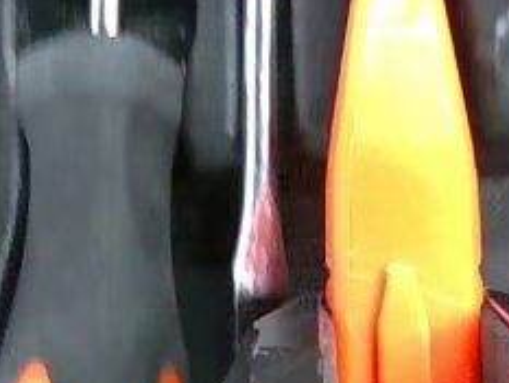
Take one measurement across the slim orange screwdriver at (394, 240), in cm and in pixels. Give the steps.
Real size ≈ 1.6 cm
Opposite edges: (328, 243), (479, 238)
Size in the image = √((479 - 328)² + (243 - 238)²) = 151 px
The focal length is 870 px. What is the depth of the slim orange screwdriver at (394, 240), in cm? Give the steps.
Distance = focal length · real size / size in the image = 870 · 1.6 / 151 = 9.2 cm
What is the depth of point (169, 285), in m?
0.106
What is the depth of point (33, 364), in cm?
10.0
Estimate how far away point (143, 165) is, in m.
0.107
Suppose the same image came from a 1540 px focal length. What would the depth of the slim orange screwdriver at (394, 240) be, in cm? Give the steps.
Distance = focal length · real size / size in the image = 1540 · 1.6 / 151 = 16.3 cm
